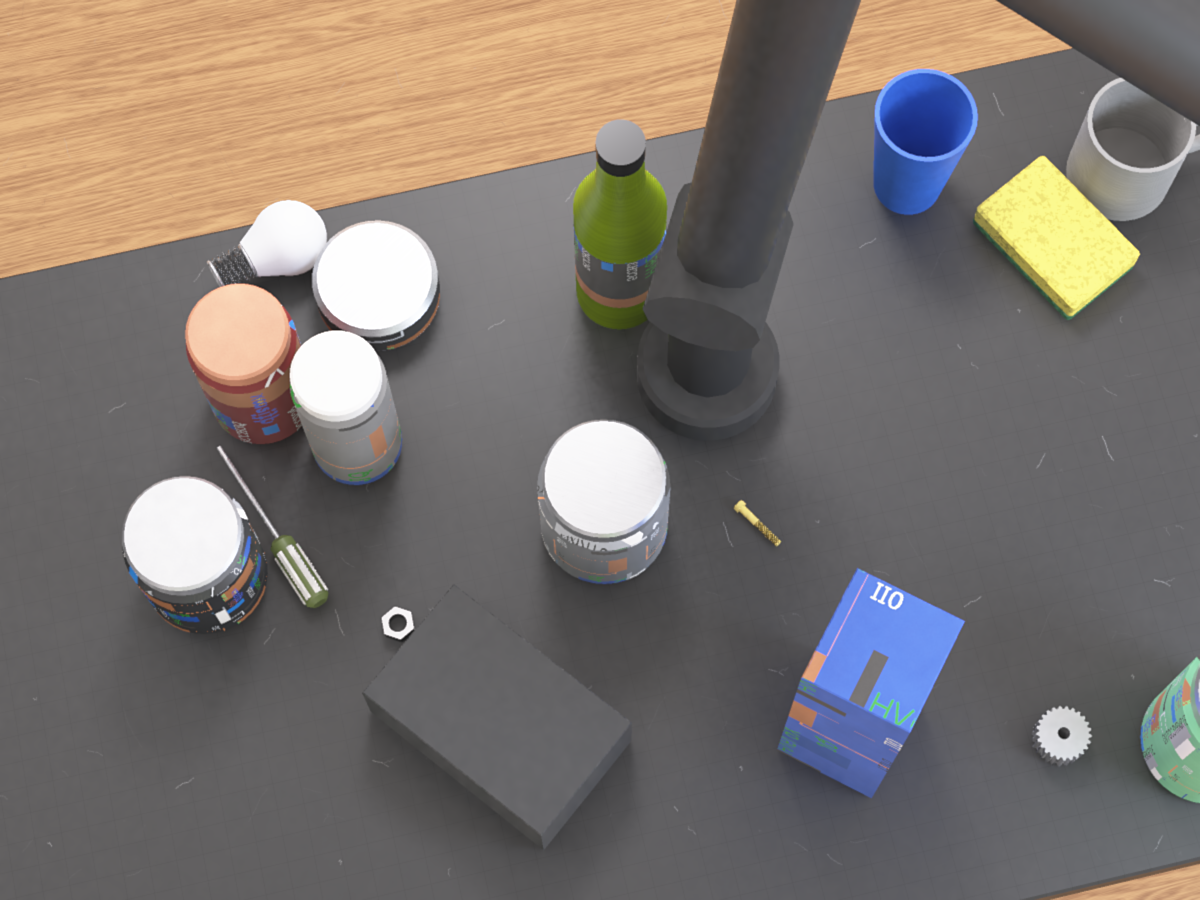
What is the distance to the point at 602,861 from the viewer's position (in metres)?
1.517

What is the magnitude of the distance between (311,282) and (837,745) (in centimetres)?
49.5

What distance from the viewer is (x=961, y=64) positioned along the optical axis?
2722mm

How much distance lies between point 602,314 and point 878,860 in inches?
15.99

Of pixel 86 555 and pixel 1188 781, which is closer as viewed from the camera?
pixel 1188 781

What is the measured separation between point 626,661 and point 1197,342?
1.477ft

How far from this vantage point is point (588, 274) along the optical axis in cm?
156.0

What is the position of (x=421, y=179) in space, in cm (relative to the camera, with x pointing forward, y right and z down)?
(268.0, -20.1, -30.5)

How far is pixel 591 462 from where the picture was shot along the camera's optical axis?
4.890ft

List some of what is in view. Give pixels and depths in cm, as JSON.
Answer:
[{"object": "jar", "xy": [194, 555], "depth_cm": 147.3}, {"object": "bolt", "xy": [756, 522], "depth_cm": 158.1}]

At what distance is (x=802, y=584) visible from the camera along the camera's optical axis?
5.163 ft

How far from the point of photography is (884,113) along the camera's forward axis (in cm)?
159.3

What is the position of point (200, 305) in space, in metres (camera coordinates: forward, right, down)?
(1.503, -0.253, -0.091)

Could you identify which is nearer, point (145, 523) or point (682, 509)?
point (145, 523)

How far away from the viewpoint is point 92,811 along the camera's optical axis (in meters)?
1.528

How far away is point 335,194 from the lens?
2.674 metres

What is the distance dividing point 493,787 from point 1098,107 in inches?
24.38
